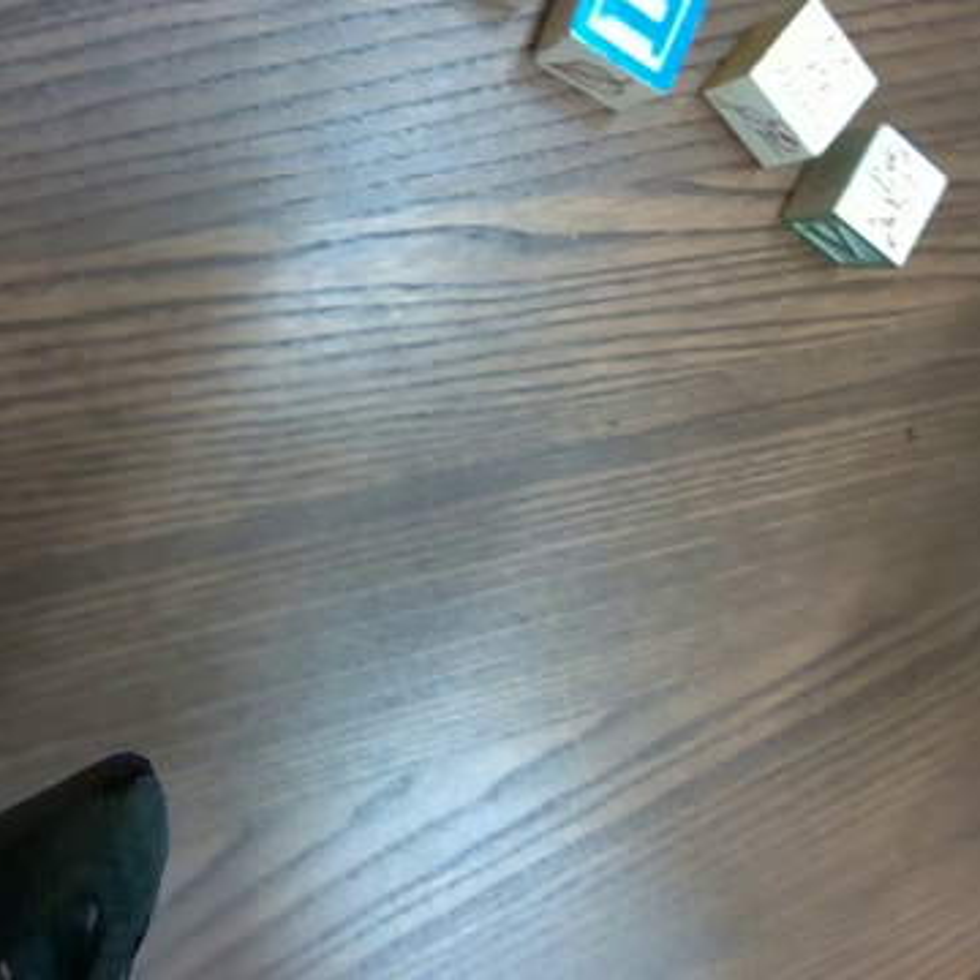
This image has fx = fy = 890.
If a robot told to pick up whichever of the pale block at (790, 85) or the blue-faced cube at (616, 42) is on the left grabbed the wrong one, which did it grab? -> the pale block
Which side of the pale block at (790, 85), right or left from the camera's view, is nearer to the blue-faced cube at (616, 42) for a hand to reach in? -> left
